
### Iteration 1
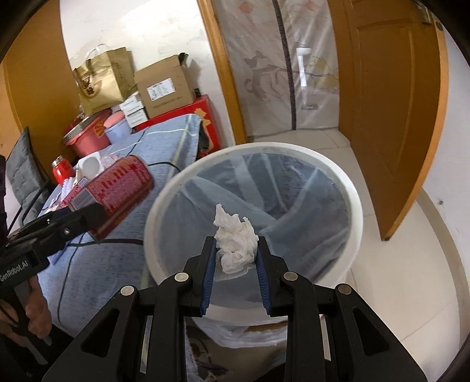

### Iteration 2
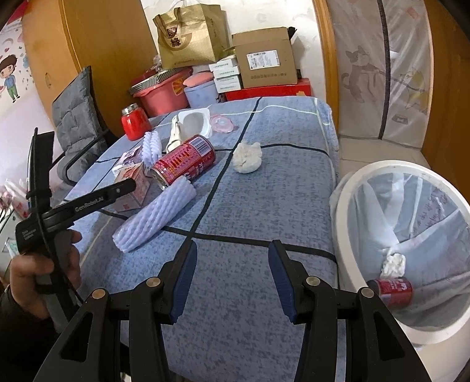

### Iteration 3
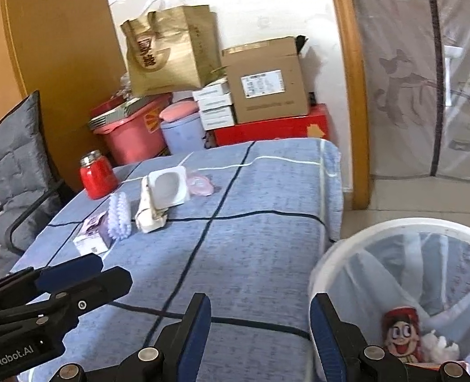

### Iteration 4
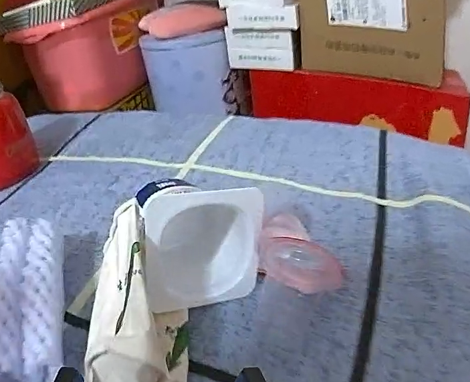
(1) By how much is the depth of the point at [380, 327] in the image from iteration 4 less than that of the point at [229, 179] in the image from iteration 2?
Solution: 55 millimetres.
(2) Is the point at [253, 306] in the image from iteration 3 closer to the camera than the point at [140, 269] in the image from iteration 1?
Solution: No.
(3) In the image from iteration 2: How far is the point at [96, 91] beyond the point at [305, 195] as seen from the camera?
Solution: Around 421 millimetres.
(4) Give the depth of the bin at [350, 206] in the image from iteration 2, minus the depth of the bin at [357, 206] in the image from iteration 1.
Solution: 34 millimetres.
